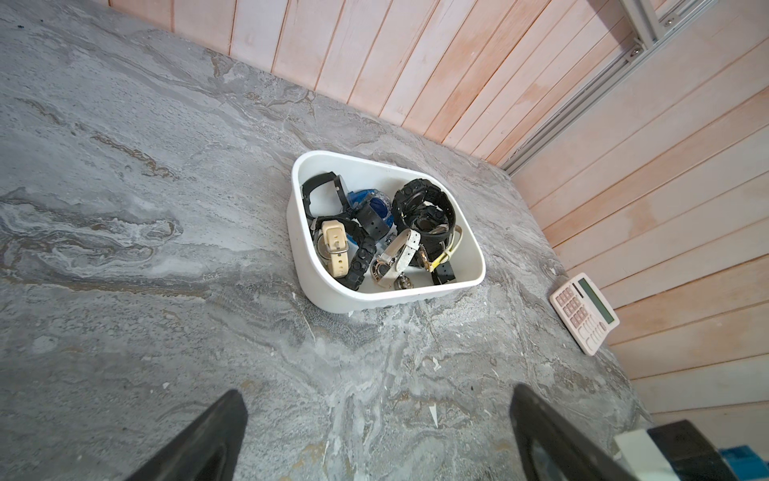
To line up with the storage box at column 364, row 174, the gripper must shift left.
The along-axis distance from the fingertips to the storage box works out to 26.6 centimetres.
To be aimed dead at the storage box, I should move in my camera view up.
